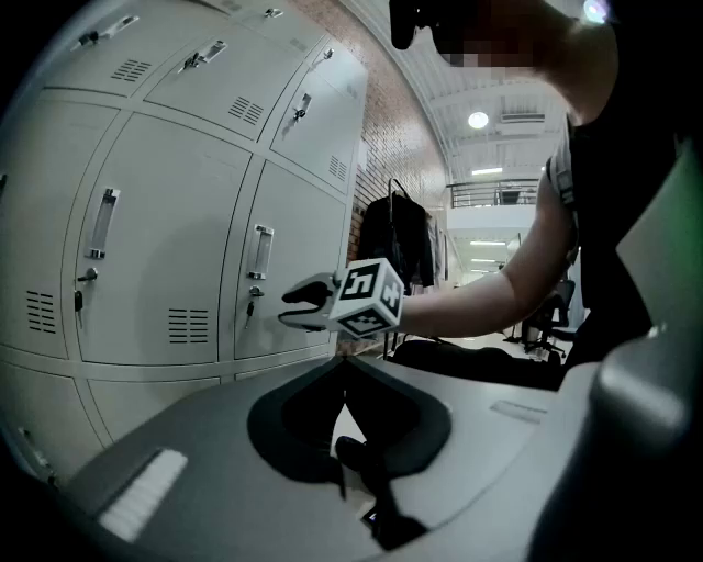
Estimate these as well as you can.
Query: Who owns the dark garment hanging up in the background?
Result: I can't tell from the photo.
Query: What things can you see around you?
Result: Lockers, keys, a person, a marker cube, hanging clothes, a brick wall, ceiling lights.
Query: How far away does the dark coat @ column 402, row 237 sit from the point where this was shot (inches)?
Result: ~40.3 inches
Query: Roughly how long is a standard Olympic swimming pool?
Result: 50 metres.
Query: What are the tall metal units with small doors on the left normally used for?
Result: Storing personal belongings securely.
